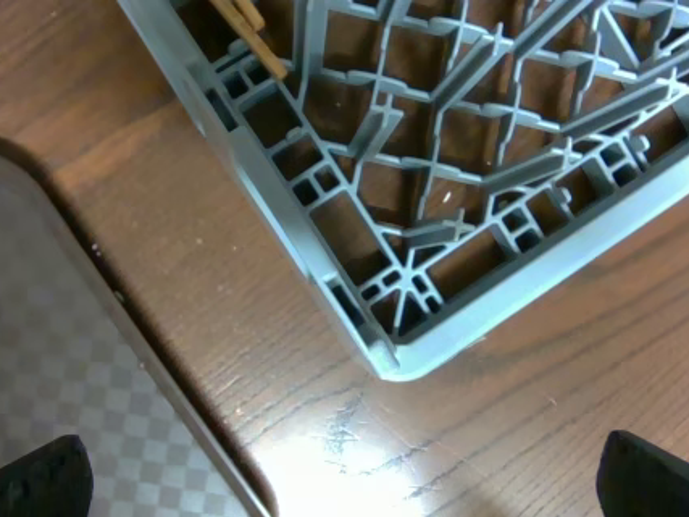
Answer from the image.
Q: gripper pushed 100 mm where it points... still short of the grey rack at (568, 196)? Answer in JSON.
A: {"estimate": true}
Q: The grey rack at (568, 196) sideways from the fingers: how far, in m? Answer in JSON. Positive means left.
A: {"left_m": -0.130}
